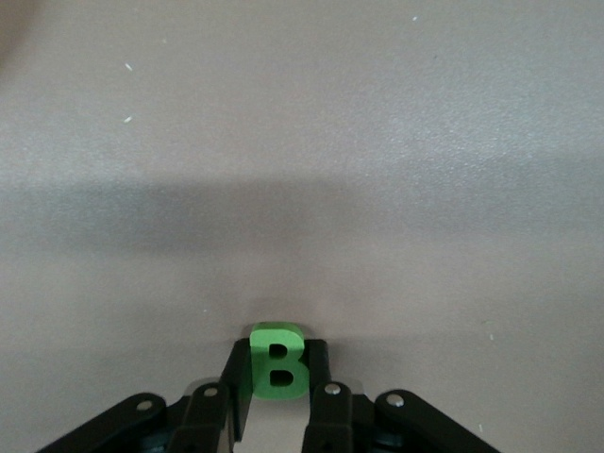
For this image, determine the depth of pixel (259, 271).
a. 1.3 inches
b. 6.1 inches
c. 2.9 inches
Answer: b
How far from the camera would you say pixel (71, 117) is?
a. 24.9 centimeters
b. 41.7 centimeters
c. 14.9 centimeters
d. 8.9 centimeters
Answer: c
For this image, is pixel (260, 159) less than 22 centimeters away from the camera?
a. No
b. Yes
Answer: b
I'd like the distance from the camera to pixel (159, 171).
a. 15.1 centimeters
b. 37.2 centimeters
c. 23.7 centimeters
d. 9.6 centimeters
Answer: a
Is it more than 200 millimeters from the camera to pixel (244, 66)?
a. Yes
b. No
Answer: b
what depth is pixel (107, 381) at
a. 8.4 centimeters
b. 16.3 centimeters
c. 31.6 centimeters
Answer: b
